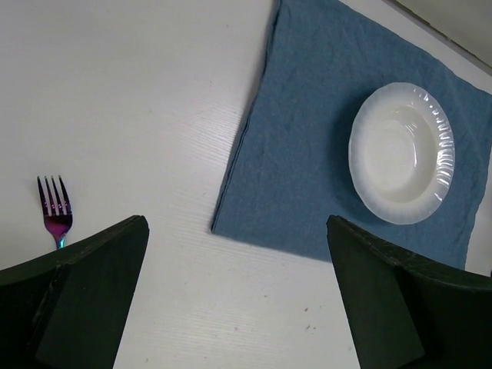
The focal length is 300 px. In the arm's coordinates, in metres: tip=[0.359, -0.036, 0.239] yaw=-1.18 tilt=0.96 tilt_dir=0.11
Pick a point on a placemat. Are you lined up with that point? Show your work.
Placemat: at (307, 154)
Going straight down, the gripper lands at: (175, 206)
Error right in the image ≈ 0.182 m
Error up in the image ≈ 0.068 m
Image right, in the arm's axes = (cos(yaw), sin(yaw)) = (cos(-1.18), sin(-1.18)) = (0.381, -0.925)
Image up, in the arm's axes = (-sin(yaw), cos(yaw)) = (0.925, 0.381)
Move = error right × image right + error up × image up = 0.182 × (0.381, -0.925) + 0.068 × (0.925, 0.381) = (0.132, -0.142) m
New position = tip + move = (0.359, -0.036) + (0.132, -0.142) = (0.491, -0.178) m
Distance to move = √(0.132² + (-0.142)²) = 0.194 m
Lined up (within 0.02 m)? 0.194 ≥ 0.02, so no
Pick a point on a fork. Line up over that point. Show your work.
Fork: at (53, 215)
Going straight down, the gripper lands at: (175, 206)
Error right in the image ≈ -0.126 m
Error up in the image ≈ -0.007 m
Image right, in the arm's axes = (cos(yaw), sin(yaw)) = (cos(-1.18), sin(-1.18)) = (0.381, -0.925)
Image up, in the arm's axes = (-sin(yaw), cos(yaw)) = (0.925, 0.381)
Move = error right × image right + error up × image up = -0.126 × (0.381, -0.925) + (-0.007) × (0.925, 0.381) = (-0.054, 0.114) m
New position = tip + move = (0.359, -0.036) + (-0.054, 0.114) = (0.305, 0.078) m
Distance to move = √((-0.054)² + 0.114²) = 0.126 m
Lined up before moving (within 0.02 m)? 0.126 ≥ 0.02, so no
